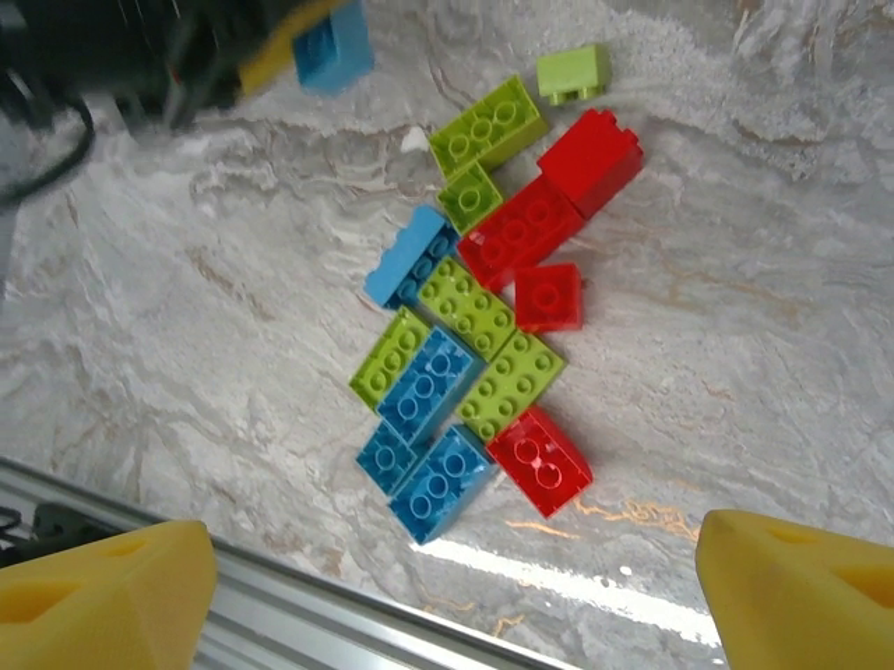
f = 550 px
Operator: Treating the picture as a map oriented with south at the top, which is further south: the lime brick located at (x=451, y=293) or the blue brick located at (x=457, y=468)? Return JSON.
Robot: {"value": "the lime brick"}
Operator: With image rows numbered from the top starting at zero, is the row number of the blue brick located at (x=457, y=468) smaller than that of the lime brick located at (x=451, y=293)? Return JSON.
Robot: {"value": "no"}
